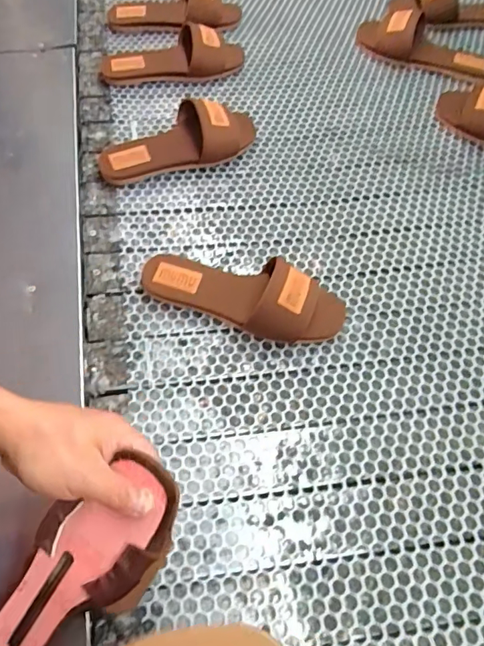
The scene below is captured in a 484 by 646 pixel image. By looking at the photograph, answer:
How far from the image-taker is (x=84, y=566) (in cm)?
36.1

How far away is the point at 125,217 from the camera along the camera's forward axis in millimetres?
662

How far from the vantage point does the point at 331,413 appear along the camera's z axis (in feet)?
1.80

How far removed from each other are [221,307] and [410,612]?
0.35m

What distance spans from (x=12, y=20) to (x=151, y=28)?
0.939ft

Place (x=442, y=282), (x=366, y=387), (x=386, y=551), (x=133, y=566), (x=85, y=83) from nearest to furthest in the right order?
(x=133, y=566) < (x=386, y=551) < (x=366, y=387) < (x=442, y=282) < (x=85, y=83)

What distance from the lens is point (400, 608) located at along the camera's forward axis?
0.46m

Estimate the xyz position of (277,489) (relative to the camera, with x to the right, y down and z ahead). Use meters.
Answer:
(0.035, 0.170, 0.501)

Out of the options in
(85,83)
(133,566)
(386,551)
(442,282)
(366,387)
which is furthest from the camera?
(85,83)

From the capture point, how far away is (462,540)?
0.50 m

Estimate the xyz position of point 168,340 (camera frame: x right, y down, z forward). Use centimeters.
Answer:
(-8.9, 2.1, 57.5)

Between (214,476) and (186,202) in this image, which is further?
(186,202)

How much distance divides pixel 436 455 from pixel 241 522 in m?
0.22

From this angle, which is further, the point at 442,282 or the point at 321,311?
the point at 442,282

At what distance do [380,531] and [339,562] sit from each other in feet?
0.17

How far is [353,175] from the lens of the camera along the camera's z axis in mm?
748

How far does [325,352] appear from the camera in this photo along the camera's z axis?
0.59 metres

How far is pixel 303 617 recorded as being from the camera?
1.460 feet

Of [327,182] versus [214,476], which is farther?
[327,182]

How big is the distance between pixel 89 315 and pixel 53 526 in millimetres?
271

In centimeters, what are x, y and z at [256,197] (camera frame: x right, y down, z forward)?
(1.9, -18.4, 71.1)

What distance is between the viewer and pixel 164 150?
0.70 metres

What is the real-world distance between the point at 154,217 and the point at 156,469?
41.3 cm
